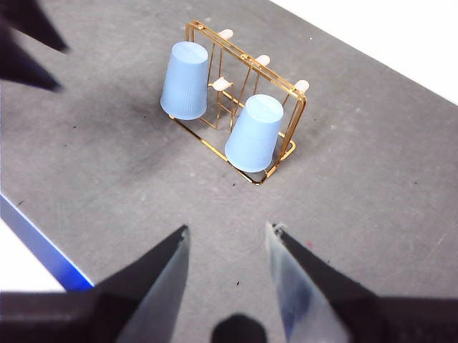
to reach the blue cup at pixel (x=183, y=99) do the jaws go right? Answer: no
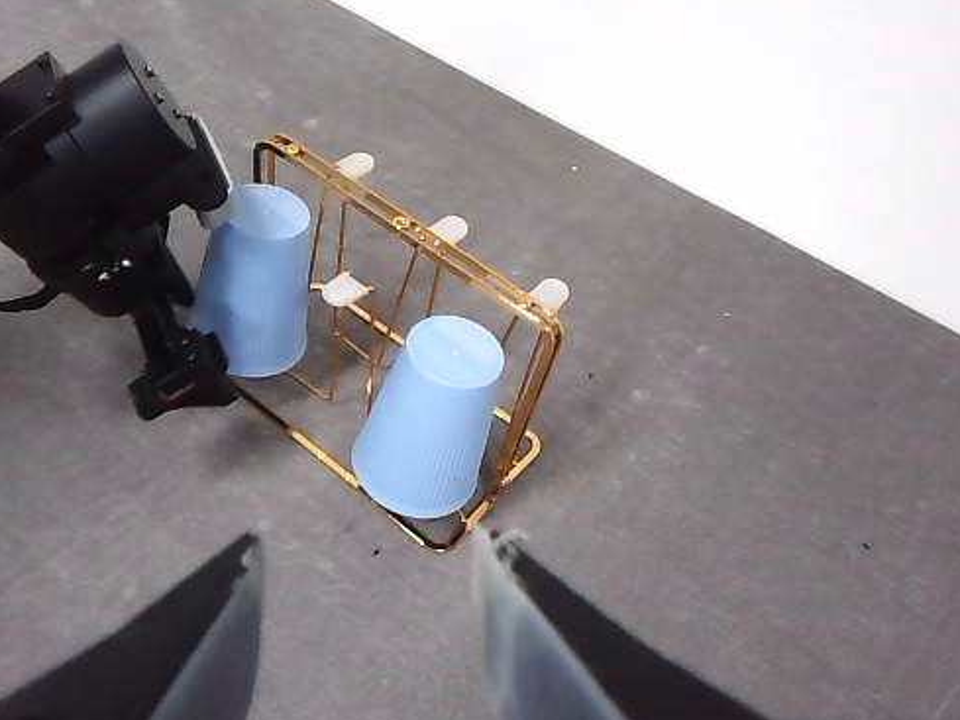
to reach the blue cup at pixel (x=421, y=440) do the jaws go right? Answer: yes
